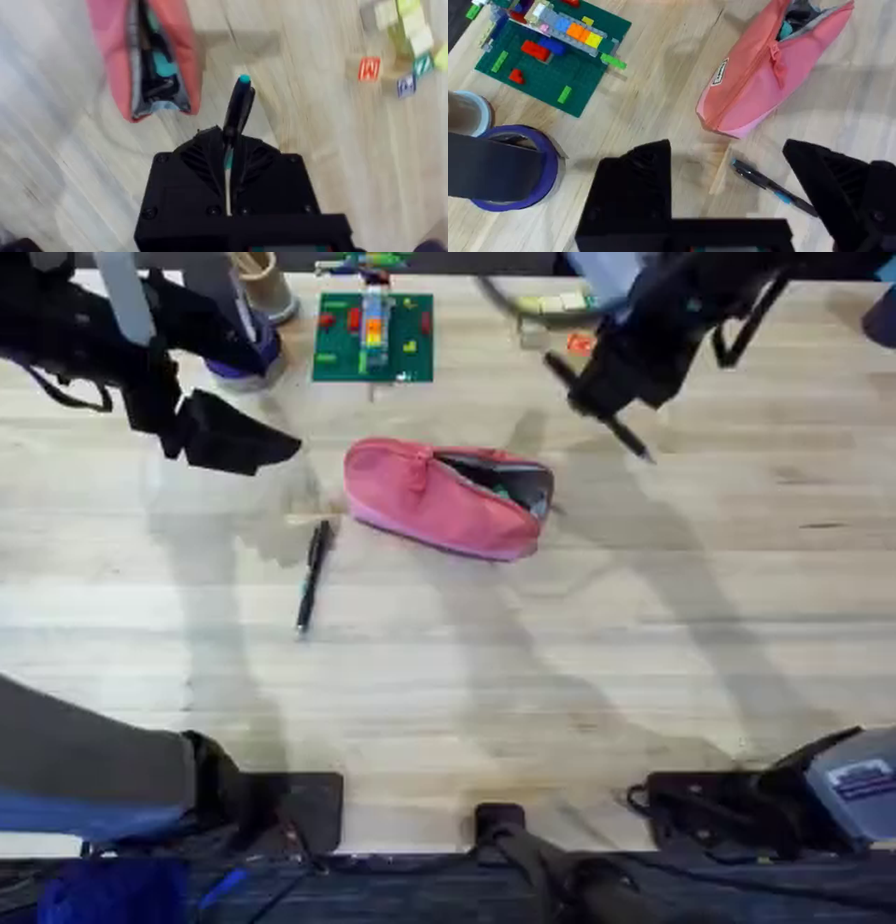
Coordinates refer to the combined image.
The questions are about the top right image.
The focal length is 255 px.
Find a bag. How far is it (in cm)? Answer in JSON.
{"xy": [763, 78], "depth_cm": 28.7}
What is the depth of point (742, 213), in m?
0.337
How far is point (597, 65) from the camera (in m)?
0.361
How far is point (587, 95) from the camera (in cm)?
35.2
